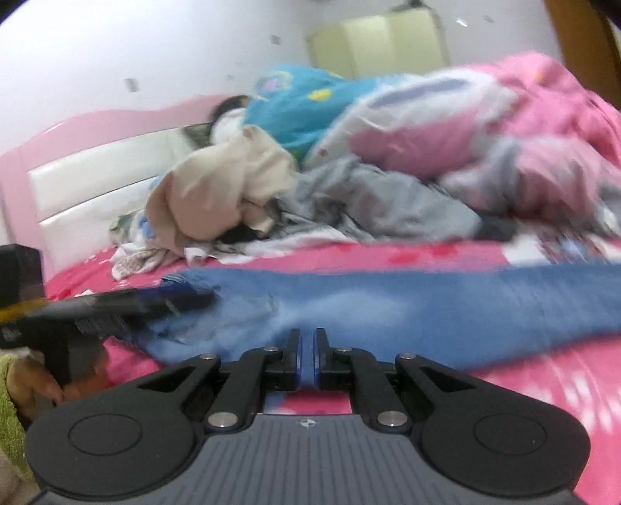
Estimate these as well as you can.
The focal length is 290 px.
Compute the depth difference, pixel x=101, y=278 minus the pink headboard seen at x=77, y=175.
-0.148 metres
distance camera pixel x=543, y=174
0.325 metres
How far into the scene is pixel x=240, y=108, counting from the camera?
0.987 metres
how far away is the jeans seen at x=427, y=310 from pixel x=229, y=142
0.493 metres
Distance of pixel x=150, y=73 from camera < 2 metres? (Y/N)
Y
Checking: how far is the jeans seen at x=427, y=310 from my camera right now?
0.275 metres
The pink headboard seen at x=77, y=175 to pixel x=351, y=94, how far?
0.959 metres
